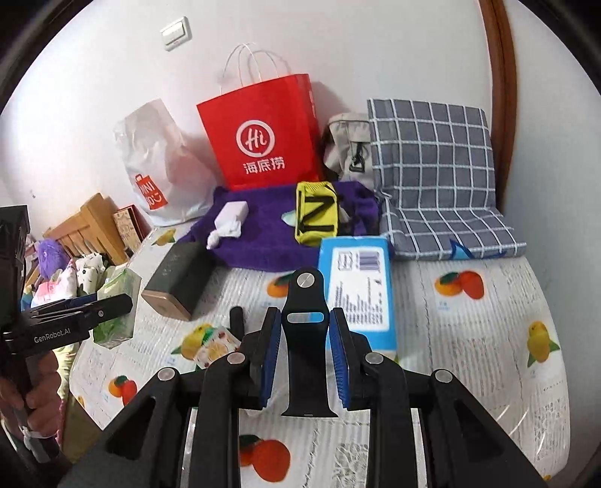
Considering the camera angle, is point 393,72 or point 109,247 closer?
point 393,72

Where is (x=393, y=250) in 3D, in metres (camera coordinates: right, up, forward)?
(0.126, 0.007, 0.314)

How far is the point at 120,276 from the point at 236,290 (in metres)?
0.192

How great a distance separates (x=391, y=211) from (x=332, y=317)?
30.3cm

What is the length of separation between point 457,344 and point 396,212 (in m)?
0.239

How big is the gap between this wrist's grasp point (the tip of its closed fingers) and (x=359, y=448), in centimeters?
16.9

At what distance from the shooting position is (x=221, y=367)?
0.219 feet

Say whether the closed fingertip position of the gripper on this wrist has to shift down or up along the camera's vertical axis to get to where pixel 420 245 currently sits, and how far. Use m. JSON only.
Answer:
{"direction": "up", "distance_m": 0.052}

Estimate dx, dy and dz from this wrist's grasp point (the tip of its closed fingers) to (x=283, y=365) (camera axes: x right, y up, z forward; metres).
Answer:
(-0.027, -0.093, 0.121)

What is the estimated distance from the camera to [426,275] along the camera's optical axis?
0.300 meters

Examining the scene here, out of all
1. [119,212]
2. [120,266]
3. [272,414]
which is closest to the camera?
[272,414]

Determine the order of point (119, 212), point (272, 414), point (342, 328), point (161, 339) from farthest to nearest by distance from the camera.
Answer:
point (119, 212)
point (161, 339)
point (272, 414)
point (342, 328)

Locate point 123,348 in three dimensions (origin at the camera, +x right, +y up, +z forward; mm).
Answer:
(-325, -165, 293)

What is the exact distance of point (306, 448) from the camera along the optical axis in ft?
0.579

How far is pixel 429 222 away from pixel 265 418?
37.9cm

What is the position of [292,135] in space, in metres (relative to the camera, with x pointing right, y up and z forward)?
(-0.026, 0.239, 0.416)

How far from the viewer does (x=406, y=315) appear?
26.5cm

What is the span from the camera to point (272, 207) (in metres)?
0.495

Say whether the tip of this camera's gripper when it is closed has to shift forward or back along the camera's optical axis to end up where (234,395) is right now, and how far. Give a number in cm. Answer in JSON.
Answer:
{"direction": "back", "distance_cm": 7.1}

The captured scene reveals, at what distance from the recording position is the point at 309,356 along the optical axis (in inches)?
4.67

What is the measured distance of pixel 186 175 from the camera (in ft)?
1.508

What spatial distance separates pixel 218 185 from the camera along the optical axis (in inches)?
21.30

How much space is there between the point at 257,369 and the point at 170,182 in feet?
1.638

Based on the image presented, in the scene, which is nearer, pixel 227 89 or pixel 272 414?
pixel 272 414

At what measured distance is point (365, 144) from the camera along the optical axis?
0.407 metres

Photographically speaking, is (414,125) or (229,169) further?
(229,169)

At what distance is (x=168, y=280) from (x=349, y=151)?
0.413m
